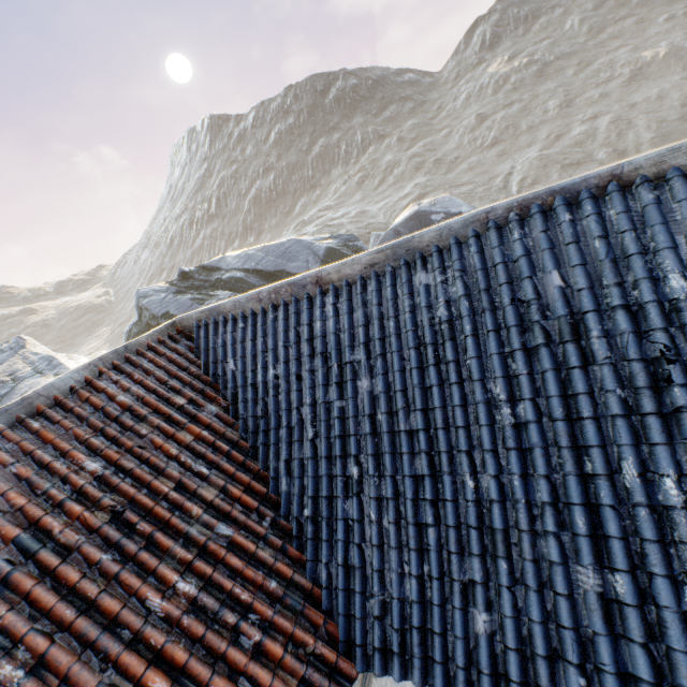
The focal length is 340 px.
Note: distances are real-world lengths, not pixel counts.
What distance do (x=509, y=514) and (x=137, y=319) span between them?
77.7 feet

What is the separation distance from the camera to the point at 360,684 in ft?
10.8

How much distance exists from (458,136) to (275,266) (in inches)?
2224

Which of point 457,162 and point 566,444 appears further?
point 457,162

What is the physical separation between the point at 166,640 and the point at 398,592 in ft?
6.26

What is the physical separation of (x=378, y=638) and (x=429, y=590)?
628mm

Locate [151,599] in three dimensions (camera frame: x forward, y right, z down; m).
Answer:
(2.87, -1.60, 2.14)

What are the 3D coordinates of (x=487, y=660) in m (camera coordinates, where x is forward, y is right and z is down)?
(2.57, 1.08, 2.37)

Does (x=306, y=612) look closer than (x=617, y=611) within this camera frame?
No

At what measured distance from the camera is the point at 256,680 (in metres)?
2.74

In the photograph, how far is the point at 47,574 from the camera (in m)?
2.79

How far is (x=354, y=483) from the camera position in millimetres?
3447

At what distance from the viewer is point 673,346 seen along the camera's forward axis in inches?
96.1

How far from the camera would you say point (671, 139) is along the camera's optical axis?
33500mm

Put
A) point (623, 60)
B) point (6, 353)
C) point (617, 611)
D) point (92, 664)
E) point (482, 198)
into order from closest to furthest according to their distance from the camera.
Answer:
point (617, 611) → point (92, 664) → point (6, 353) → point (482, 198) → point (623, 60)

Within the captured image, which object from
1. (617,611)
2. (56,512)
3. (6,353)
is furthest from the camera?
(6,353)

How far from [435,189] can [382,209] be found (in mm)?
7656

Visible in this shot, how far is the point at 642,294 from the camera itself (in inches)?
102

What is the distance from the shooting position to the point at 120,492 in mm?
3432

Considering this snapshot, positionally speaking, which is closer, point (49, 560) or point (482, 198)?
point (49, 560)

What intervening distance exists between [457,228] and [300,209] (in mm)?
79520

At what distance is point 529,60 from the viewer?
65.0 meters

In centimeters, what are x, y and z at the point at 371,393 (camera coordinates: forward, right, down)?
(359, 30, 52)
